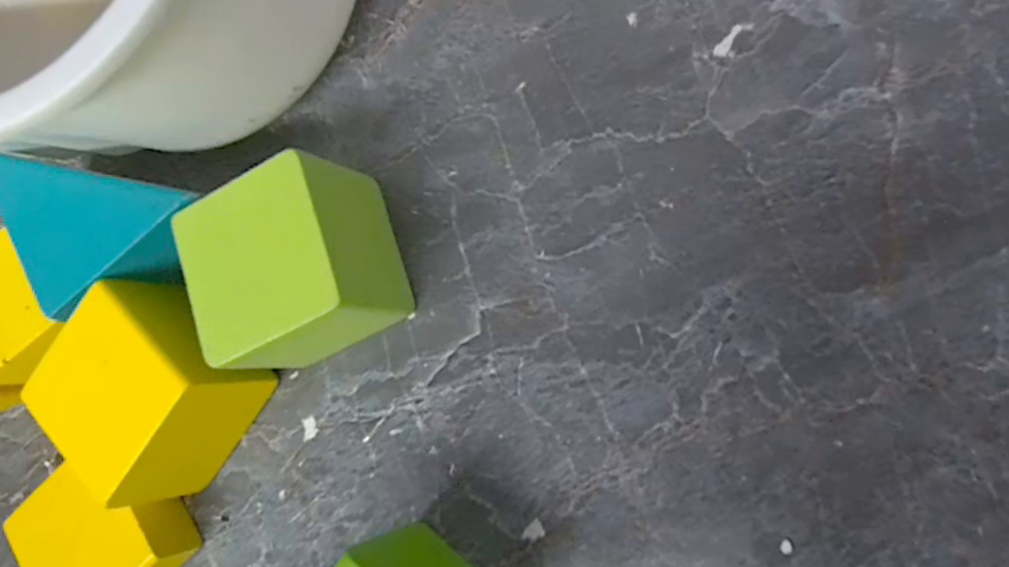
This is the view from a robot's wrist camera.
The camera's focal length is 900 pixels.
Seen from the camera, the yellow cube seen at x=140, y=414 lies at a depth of 17.0 cm.
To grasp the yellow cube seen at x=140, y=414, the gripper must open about 4.1 cm.
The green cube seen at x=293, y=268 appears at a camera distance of 16.3 cm.
